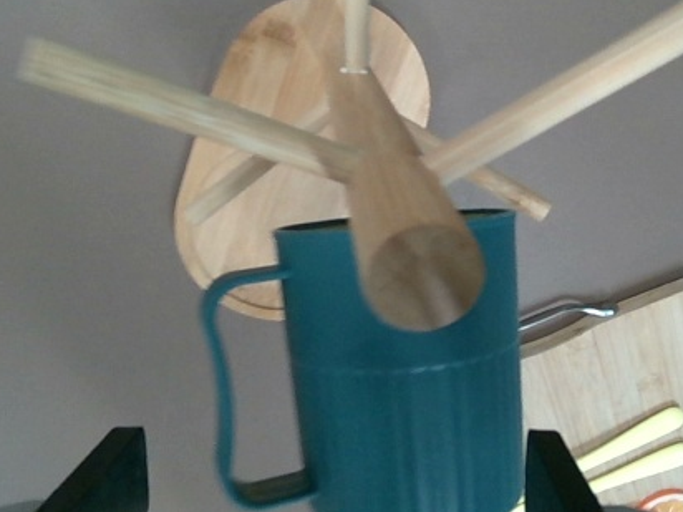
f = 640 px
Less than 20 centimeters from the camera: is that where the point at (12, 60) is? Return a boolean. false
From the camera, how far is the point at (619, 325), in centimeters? The point at (619, 325) sits about 46.4 centimeters away.
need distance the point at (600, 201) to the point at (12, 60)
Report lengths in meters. It's about 0.384 meters.
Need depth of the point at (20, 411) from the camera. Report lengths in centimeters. It's 48.1 centimeters away.
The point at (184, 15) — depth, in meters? Maybe 0.369 meters.
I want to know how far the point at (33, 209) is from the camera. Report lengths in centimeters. About 41.5 centimeters.
